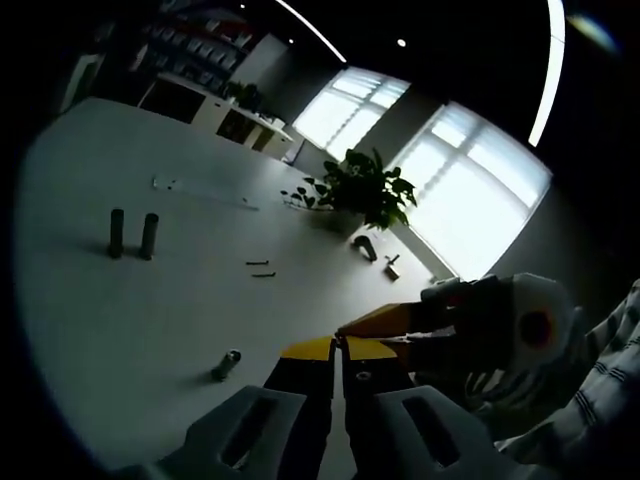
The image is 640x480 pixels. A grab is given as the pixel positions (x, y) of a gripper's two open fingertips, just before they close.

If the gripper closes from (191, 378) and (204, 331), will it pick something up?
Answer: No

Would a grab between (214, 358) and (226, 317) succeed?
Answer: No

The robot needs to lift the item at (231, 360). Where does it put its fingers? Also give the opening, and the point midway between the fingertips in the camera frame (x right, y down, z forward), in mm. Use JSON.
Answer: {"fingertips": [[223, 383], [230, 349]], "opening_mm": 42, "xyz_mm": [-109, 122, 168]}

